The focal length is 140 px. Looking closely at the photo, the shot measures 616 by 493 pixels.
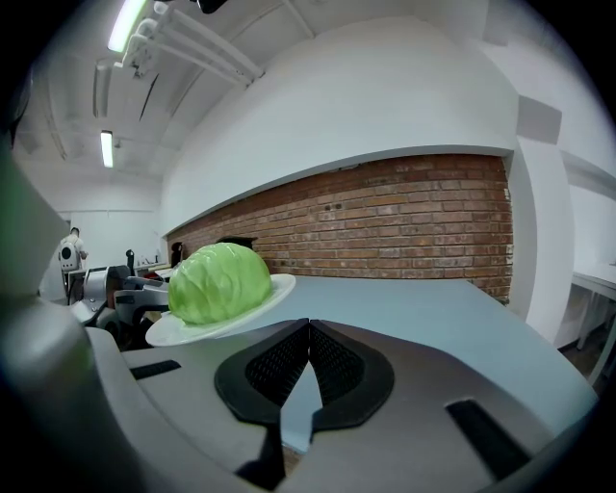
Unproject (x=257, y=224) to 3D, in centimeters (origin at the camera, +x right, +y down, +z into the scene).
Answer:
(-43.7, -17.7, 117.1)

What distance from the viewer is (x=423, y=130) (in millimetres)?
478

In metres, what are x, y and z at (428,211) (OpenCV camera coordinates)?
(0.612, -0.179, 0.616)

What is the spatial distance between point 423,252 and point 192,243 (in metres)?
2.698

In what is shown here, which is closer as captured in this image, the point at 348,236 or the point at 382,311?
the point at 382,311

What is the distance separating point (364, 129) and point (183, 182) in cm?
258.2

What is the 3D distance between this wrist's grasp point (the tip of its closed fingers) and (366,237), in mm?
755

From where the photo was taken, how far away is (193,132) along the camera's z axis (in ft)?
5.383

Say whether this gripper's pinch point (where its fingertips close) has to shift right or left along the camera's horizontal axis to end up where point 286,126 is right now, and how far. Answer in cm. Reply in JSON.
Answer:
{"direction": "left", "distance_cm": 15.2}

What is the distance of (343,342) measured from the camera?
0.073 meters

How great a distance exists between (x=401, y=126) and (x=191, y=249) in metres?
2.822

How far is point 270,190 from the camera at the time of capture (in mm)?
1080

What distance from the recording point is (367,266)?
2.573 ft

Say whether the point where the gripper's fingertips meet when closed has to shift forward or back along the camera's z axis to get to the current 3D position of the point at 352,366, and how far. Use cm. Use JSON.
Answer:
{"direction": "back", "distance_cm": 4.5}

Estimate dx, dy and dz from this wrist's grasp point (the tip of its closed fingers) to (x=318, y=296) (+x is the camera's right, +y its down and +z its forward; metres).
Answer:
(0.044, 0.169, 0.518)

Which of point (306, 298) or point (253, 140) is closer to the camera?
point (306, 298)

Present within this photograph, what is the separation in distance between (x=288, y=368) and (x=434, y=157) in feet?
3.302

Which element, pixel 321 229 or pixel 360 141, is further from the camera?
pixel 321 229

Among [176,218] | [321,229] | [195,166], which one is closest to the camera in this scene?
[321,229]

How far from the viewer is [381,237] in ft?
2.433

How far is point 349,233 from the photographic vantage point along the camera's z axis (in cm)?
82.3

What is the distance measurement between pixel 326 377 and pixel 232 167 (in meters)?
1.467

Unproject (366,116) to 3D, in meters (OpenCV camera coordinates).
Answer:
(0.300, -0.692, 0.591)

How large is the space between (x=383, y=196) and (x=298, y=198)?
54.0 cm

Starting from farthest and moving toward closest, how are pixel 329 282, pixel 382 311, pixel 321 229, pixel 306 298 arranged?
pixel 321 229, pixel 329 282, pixel 306 298, pixel 382 311

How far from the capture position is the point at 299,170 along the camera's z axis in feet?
2.631

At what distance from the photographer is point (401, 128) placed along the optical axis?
1.722ft
